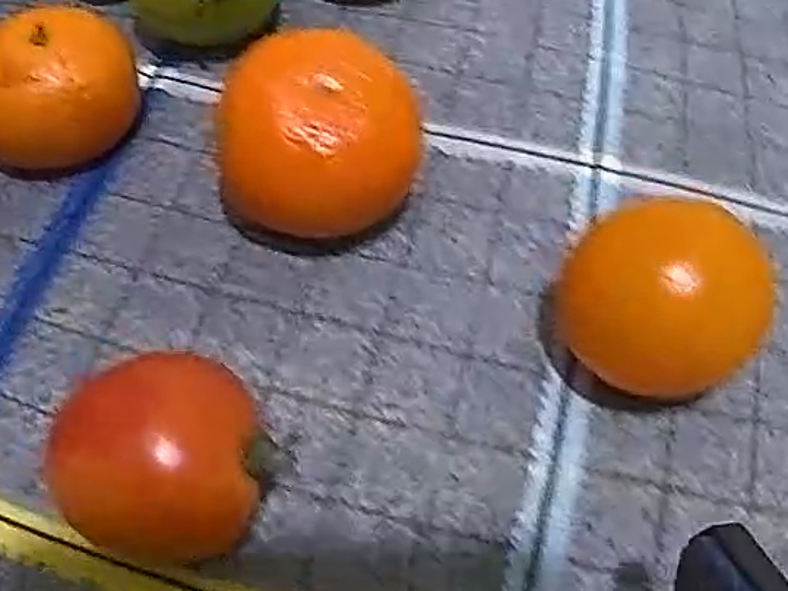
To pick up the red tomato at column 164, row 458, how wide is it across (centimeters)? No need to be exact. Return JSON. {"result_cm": 3}
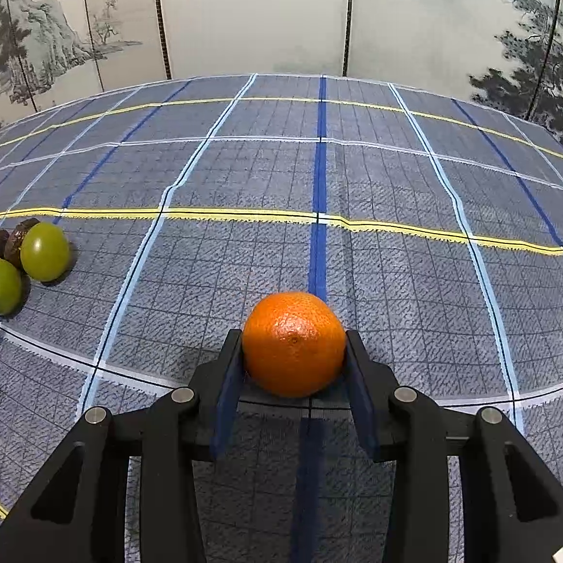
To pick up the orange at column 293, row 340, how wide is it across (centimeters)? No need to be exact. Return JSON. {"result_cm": 4}
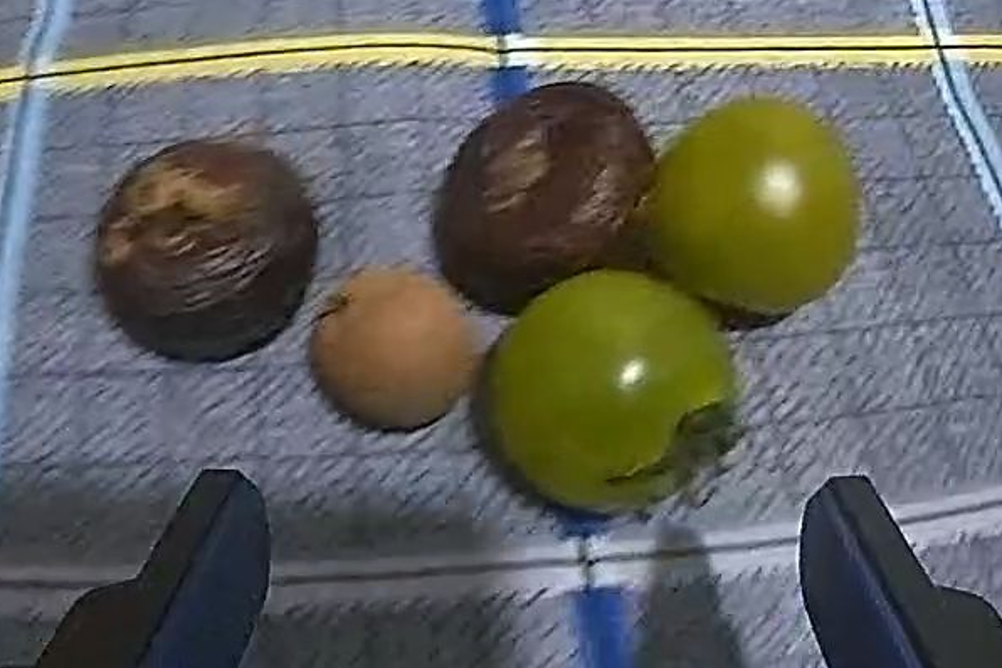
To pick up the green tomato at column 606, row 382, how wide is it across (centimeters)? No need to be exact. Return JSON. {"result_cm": 4}
